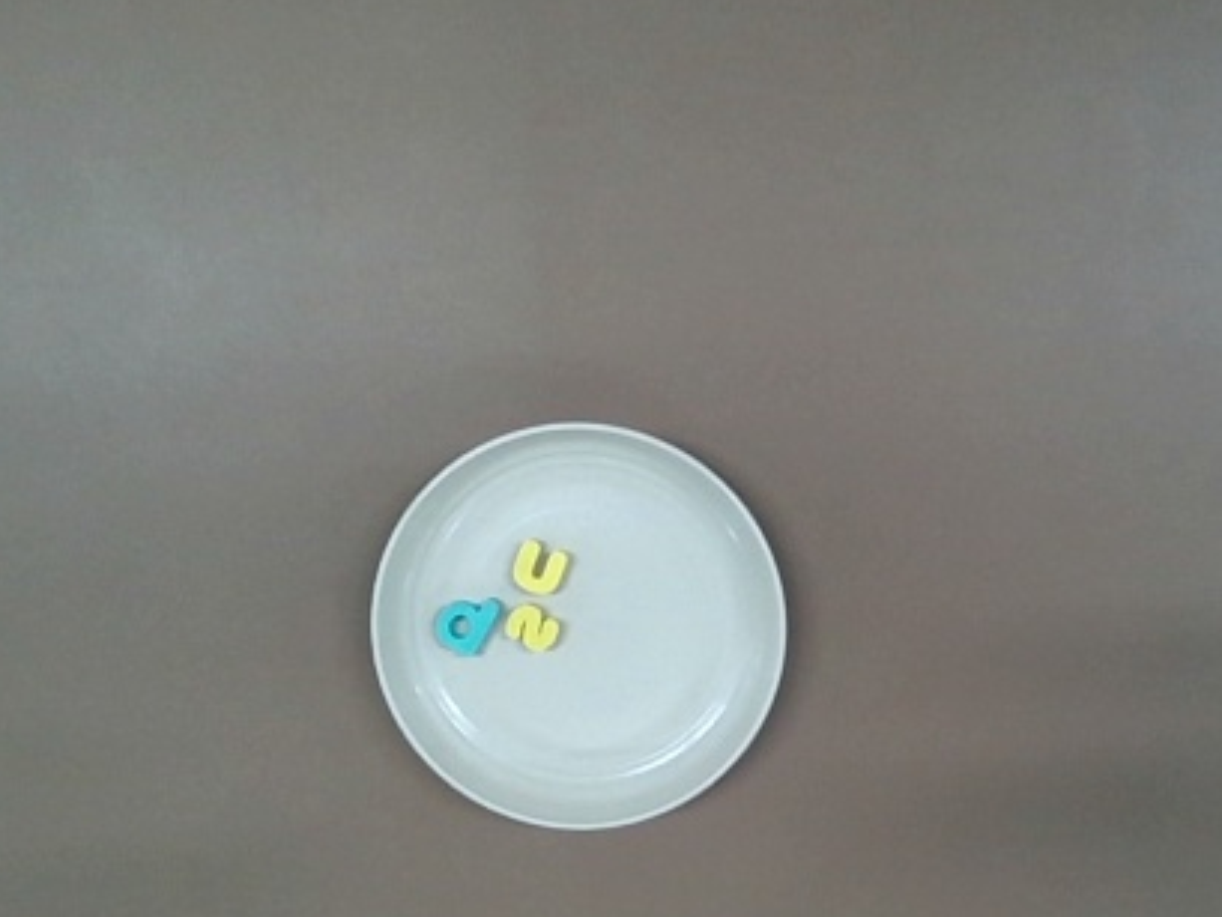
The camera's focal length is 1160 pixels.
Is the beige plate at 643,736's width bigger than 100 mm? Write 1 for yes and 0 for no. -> 1
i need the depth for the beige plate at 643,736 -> ~22.9 in
